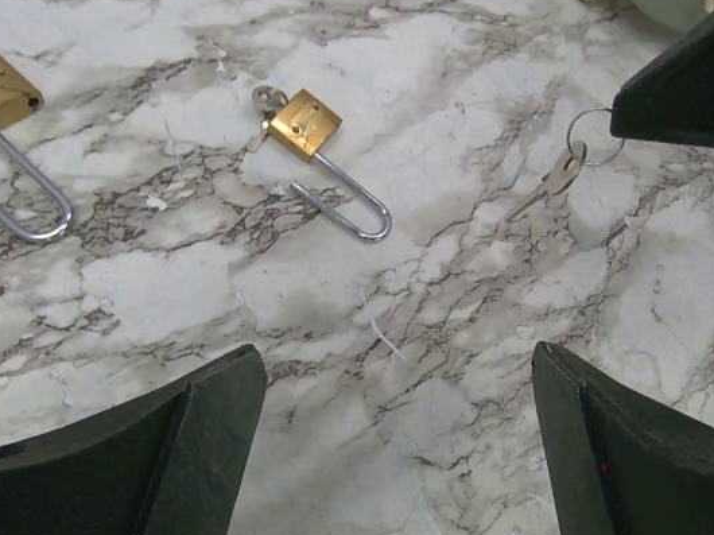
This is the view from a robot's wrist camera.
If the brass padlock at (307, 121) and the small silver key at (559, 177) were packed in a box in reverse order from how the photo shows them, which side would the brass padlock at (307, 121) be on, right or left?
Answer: Right.
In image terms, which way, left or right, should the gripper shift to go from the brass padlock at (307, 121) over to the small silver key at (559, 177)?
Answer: Right.
